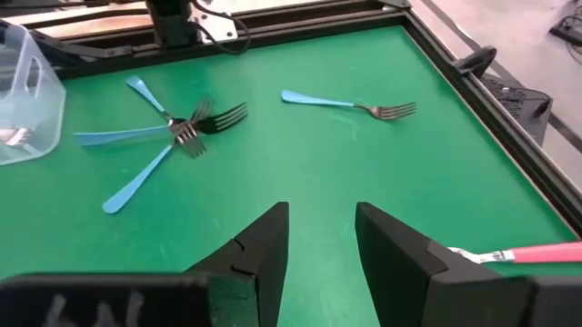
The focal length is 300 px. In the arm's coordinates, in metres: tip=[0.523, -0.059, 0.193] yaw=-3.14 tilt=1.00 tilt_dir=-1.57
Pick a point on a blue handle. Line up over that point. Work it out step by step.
Blue handle: pixel (118, 200)
Spot straight below the gripper: (305, 311)
Gap right in the image ≈ -0.195 m
Gap up in the image ≈ 0.102 m
Image right, in the arm's axes = (cos(yaw), sin(yaw)) = (cos(-3.14), sin(-3.14)) = (-1.000, -0.002)
Image up, in the arm's axes = (-sin(yaw), cos(yaw)) = (0.002, -1.000)
Move = gap right × image right + gap up × image up = -0.195 × (-1.000, -0.002) + 0.102 × (0.002, -1.000) = (0.195, -0.102) m
Target = tip + move = (0.523, -0.059) + (0.195, -0.102) = (0.718, -0.161) m
Distance to move = √(0.195² + (-0.102)²) = 0.220 m
Lined up before the move (within 0.02 m)? 0.220 ≥ 0.02, so no
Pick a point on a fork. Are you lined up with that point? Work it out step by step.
Fork: pixel (383, 113)
Spot straight below the gripper: (305, 311)
Gap right in the image ≈ 0.105 m
Gap up in the image ≈ 0.237 m
Image right, in the arm's axes = (cos(yaw), sin(yaw)) = (cos(-3.14), sin(-3.14)) = (-1.000, -0.002)
Image up, in the arm's axes = (-sin(yaw), cos(yaw)) = (0.002, -1.000)
Move = gap right × image right + gap up × image up = 0.105 × (-1.000, -0.002) + 0.237 × (0.002, -1.000) = (-0.105, -0.237) m
Target = tip + move = (0.523, -0.059) + (-0.105, -0.237) = (0.418, -0.296) m
Distance to move = √((-0.105)² + (-0.237)²) = 0.259 m
Lined up (within 0.02 m)? 0.259 ≥ 0.02, so no
